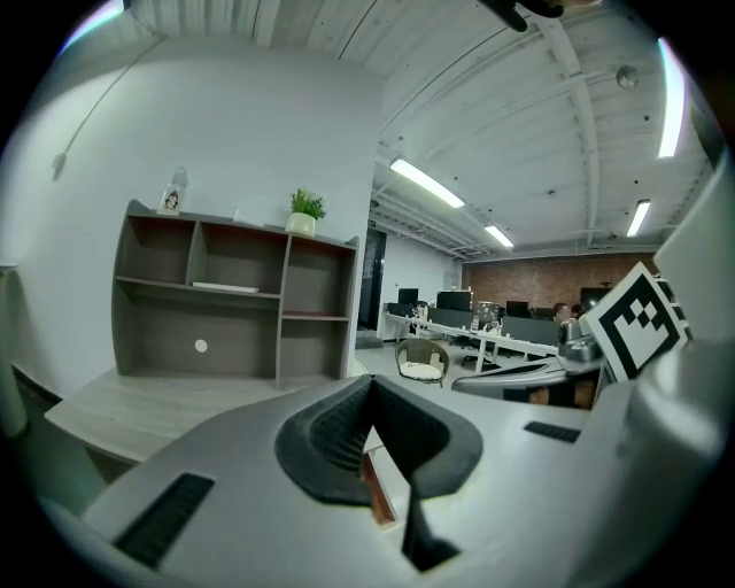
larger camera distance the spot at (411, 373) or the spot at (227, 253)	spot at (411, 373)
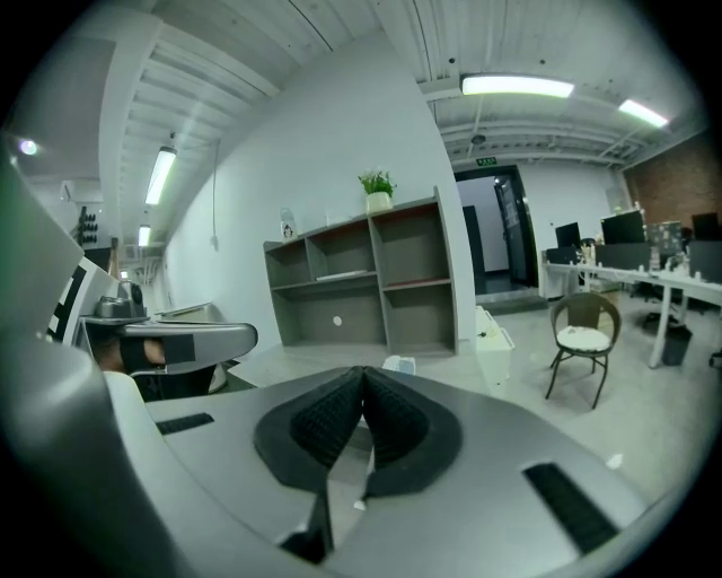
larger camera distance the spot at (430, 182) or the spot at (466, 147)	spot at (466, 147)
